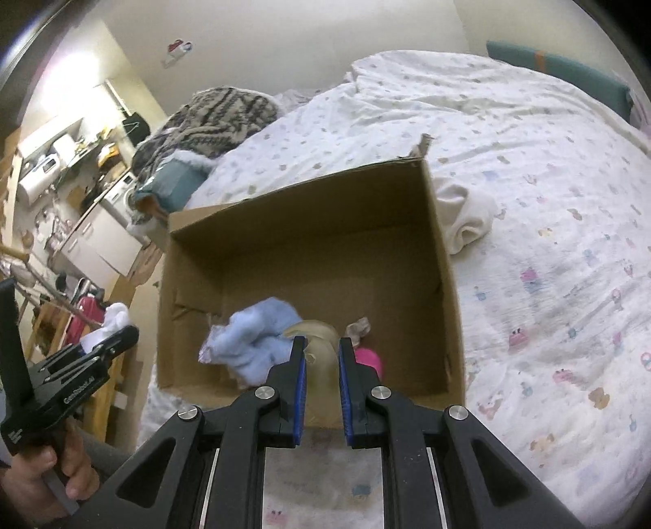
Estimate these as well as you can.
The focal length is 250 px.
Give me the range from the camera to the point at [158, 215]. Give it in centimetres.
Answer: 50.8
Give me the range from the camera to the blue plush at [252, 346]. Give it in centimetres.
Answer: 23.0
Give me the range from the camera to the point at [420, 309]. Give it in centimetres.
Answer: 23.4
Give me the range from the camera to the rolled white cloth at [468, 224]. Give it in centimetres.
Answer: 23.4
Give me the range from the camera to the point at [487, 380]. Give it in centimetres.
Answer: 18.9
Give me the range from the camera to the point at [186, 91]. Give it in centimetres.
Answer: 112.3
